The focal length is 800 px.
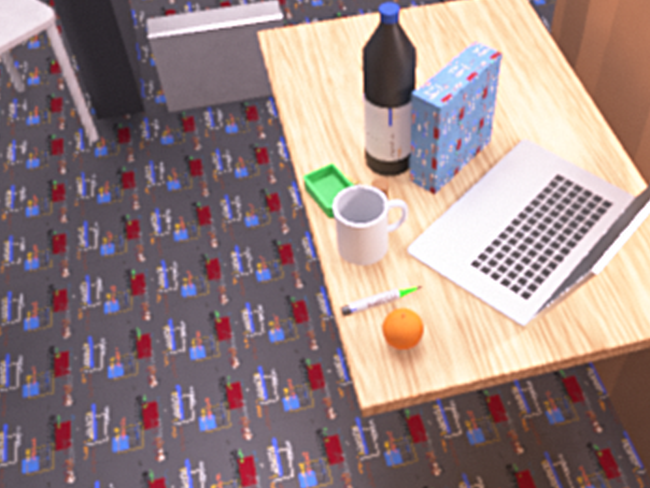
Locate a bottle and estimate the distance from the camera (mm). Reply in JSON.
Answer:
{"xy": [387, 94], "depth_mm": 1265}

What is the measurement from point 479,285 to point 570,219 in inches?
8.32

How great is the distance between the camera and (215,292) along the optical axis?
87.67 inches

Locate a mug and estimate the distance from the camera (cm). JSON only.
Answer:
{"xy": [365, 238], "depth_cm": 123.3}

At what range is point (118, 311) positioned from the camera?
220.7 centimetres

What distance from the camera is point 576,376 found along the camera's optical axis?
78.09 inches

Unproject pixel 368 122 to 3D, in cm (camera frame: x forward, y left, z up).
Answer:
(133.4, -7.3, 20.1)

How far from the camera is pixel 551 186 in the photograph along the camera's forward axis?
1353 millimetres

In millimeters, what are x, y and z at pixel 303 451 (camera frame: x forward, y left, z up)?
(1910, 50, -492)

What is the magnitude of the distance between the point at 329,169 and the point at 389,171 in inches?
4.09

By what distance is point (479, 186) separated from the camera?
1.364 meters

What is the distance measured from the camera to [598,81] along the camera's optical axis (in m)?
1.667

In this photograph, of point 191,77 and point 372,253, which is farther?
point 191,77

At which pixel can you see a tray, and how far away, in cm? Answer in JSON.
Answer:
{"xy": [325, 186], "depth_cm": 139.7}

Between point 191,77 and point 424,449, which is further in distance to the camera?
point 191,77

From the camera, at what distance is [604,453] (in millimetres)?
1848

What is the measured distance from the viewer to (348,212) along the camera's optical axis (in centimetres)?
129.8

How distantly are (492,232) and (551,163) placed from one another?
0.655 ft

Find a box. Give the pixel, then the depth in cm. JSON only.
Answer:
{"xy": [454, 116], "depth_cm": 127.7}

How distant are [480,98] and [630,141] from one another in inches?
17.47
